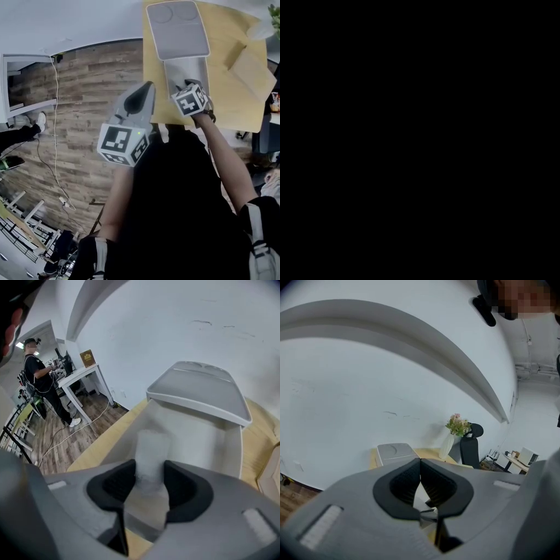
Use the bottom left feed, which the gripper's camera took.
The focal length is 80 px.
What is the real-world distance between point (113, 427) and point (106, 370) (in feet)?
3.215

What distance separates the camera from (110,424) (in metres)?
1.200

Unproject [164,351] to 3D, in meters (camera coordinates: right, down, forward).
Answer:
(0.120, -0.368, 0.354)

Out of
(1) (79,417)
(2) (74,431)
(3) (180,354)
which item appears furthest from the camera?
(1) (79,417)

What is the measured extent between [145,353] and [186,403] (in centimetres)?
50.7

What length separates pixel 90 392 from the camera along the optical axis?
1.826 metres

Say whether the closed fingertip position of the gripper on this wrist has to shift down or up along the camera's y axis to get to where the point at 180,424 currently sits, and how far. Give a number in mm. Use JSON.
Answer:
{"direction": "up", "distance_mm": 43}

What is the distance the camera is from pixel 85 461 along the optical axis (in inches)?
7.54

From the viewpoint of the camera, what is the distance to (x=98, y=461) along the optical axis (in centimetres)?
18.5

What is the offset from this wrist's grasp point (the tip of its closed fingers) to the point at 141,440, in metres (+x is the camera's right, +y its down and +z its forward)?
(-0.004, -0.026, 0.005)

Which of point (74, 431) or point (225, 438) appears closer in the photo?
point (225, 438)

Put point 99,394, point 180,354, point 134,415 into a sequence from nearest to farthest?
1. point 134,415
2. point 180,354
3. point 99,394

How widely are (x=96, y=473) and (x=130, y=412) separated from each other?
0.207 meters

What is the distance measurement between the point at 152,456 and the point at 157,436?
0.091 feet

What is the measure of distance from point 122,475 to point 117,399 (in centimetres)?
127.7

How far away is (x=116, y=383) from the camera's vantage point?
942 millimetres

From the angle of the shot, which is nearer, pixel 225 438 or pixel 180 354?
pixel 225 438

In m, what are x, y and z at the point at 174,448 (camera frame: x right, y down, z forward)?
(0.067, 0.057, 0.150)

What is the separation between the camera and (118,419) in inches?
47.89

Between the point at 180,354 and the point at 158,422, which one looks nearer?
the point at 158,422

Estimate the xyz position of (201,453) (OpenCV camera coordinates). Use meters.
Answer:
(0.117, 0.066, 0.127)

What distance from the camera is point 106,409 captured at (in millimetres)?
1406

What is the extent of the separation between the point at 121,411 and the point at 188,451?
124.8 cm

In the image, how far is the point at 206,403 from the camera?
105 millimetres

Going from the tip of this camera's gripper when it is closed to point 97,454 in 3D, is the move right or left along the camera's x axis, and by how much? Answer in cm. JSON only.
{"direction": "left", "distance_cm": 11.7}

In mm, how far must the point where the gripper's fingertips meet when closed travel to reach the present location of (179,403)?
102

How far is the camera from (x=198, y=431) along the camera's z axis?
0.150 meters
